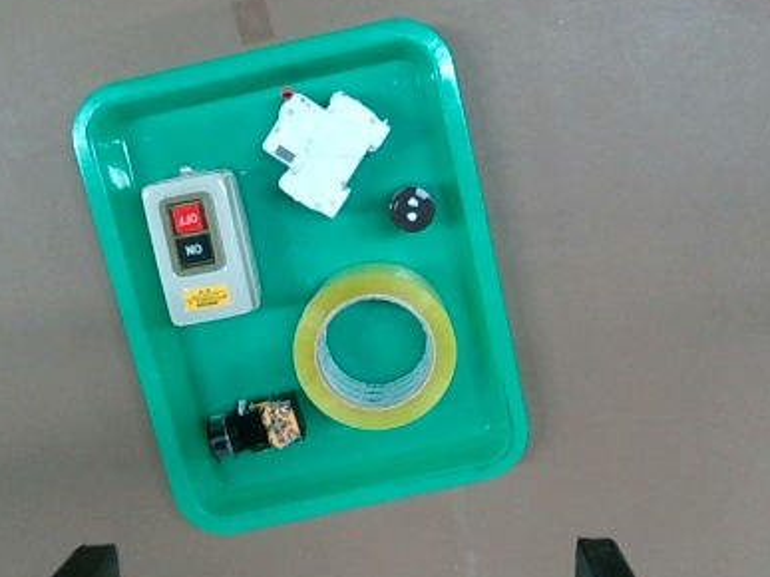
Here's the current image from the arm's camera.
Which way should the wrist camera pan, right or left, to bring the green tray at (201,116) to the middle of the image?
left
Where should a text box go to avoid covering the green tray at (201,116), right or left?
right
